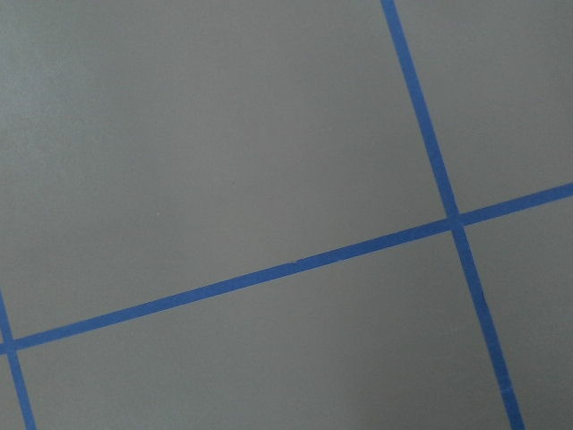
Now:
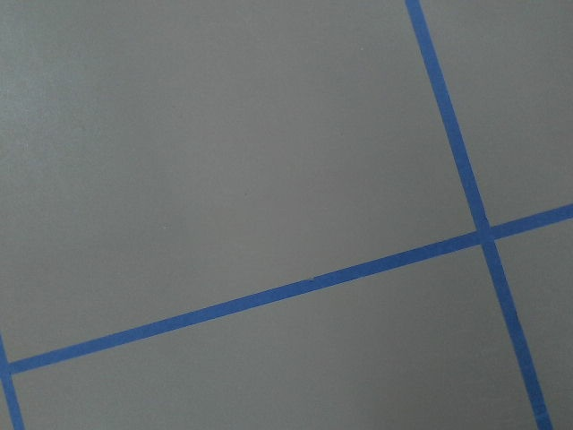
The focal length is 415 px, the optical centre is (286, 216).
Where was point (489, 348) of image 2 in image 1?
[458, 326]
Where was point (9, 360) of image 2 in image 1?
[14, 337]
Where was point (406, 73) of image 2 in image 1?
[383, 70]
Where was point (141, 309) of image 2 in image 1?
[137, 290]
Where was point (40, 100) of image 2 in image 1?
[43, 95]
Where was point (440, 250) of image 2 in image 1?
[413, 235]
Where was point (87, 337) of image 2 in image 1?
[86, 315]
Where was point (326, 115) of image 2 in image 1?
[308, 109]
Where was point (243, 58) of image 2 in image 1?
[231, 56]
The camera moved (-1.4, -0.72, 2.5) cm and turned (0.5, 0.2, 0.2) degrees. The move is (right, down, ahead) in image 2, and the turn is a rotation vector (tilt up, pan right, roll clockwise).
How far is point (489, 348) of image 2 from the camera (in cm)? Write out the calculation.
Same point in image 1: (458, 326)
Lens distortion: small
Without the rotation = (458, 326) rotated by (-0.5, -0.2, -0.2) degrees = (457, 329)
Shift in x = 457 - 489 = -32 px
Pixels from centre = 457 - 286 = 171 px
Depth = (focal length * move right - pixels from centre * move ahead) / shift = (415 * (-1.4) - 171 * 2.5) / (-32) = (-581 - 427.5) / (-32) = -1008.5 / (-32) = 31.5 cm
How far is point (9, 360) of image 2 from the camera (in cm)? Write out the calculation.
Same point in image 1: (14, 337)
Lens distortion: small
Without the rotation = (14, 337) rotated by (-0.5, -0.2, -0.2) degrees = (12, 342)
Shift in y = 342 - 360 = -18 px
Pixels from centre = 342 - 216 = 126 px
Depth = (focal length * move down - pixels from centre * move ahead) / shift = (415 * (-0.72) - 126 * 2.5) / (-18) = (-298.8 - 315) / (-18) = -613.8 / (-18) = 34.1 cm
